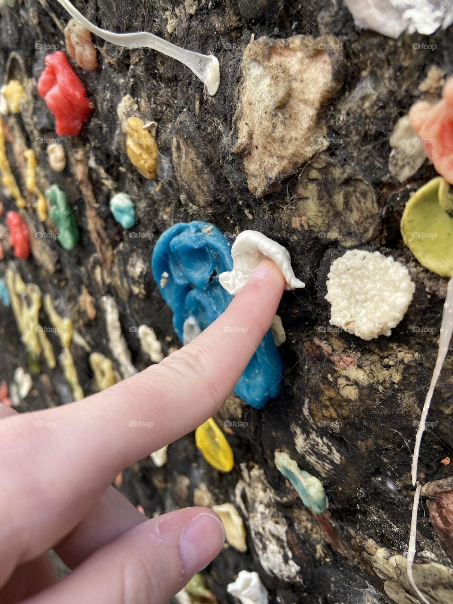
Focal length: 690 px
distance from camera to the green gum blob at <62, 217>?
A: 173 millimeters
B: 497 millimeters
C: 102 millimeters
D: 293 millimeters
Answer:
D
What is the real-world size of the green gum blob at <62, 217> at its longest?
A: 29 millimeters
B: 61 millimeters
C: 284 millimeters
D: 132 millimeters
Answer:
A
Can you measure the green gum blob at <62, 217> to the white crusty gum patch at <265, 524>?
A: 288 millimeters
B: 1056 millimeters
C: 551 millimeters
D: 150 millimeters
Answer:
D
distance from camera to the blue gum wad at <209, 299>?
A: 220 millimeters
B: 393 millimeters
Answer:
A
